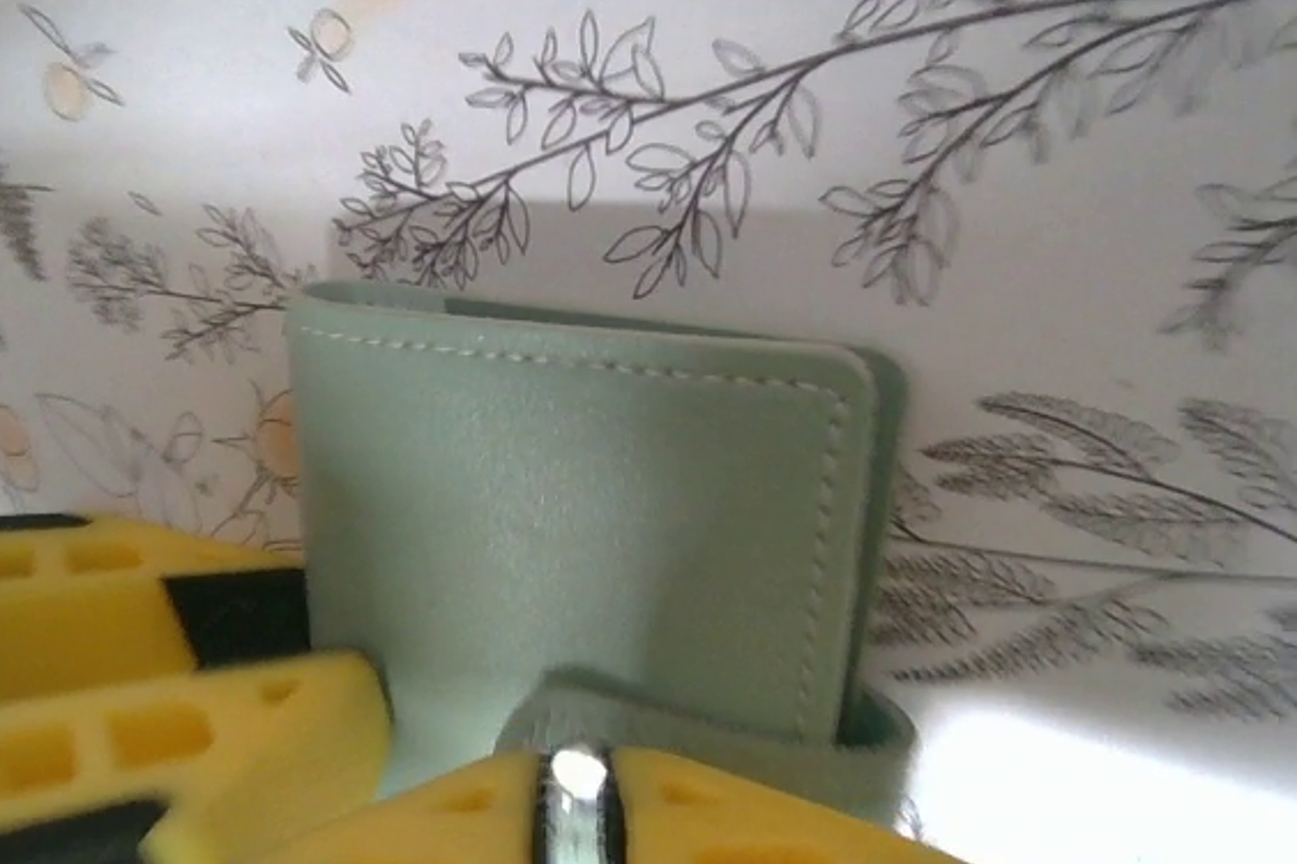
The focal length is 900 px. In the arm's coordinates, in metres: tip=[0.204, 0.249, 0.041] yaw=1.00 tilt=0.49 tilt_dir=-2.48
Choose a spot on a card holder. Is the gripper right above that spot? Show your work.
Card holder: pixel (593, 528)
Going straight down, the gripper lands at: (582, 785)
Gap right in the image ≈ -0.003 m
Gap up in the image ≈ 0.024 m
Image right, in the arm's axes = (cos(yaw), sin(yaw)) = (cos(1.00), sin(1.00)) = (0.540, 0.841)
Image up, in the arm's axes = (-sin(yaw), cos(yaw)) = (-0.841, 0.540)
Move = gap right × image right + gap up × image up = -0.003 × (0.540, 0.841) + 0.024 × (-0.841, 0.540) = (-0.022, 0.010) m
Target = tip + move = (0.204, 0.249) + (-0.022, 0.010) = (0.182, 0.259) m
Distance to move = √((-0.022)² + 0.010²) = 0.024 m
Lined up (within 0.02 m)? 0.024 ≥ 0.02, so no
